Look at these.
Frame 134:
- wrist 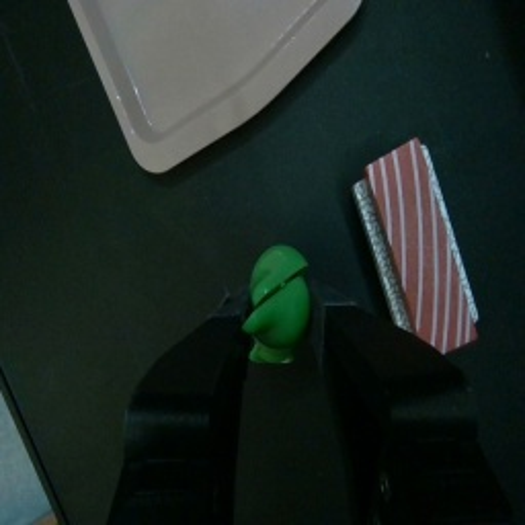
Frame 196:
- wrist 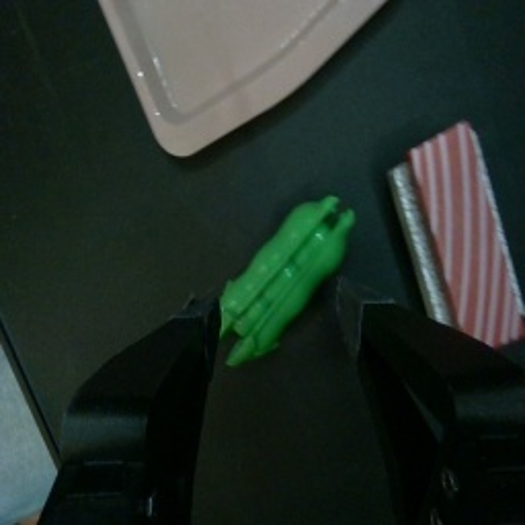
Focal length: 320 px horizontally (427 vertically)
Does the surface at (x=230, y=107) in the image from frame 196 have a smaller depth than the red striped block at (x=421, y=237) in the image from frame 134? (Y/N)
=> N
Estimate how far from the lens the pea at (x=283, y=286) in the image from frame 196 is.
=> 6.4 inches
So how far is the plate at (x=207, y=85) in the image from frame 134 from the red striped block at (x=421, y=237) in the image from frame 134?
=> 5.2 inches
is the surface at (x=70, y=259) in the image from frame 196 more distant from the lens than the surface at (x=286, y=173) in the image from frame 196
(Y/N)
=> Y
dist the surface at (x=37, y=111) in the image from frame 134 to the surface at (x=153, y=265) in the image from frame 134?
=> 4.4 inches
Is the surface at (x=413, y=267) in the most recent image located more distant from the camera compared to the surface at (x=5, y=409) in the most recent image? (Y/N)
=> N
